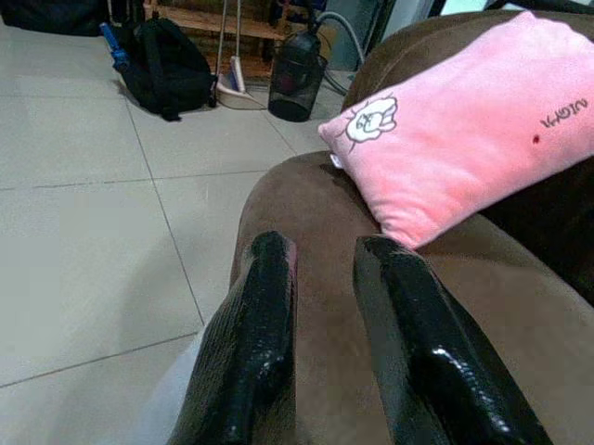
How far from the camera would you say point (432, 162) is?
[a] 483 mm [b] 56 mm [c] 115 mm [d] 236 mm
Answer:
[a] 483 mm
How far from the camera would you say point (178, 226) is?
[a] 6636 mm [b] 3533 mm [c] 1881 mm [d] 1001 mm
Answer:
[d] 1001 mm
How far from the camera would you say point (412, 67) is?
[a] 312 mm [b] 622 mm
Answer:
[b] 622 mm
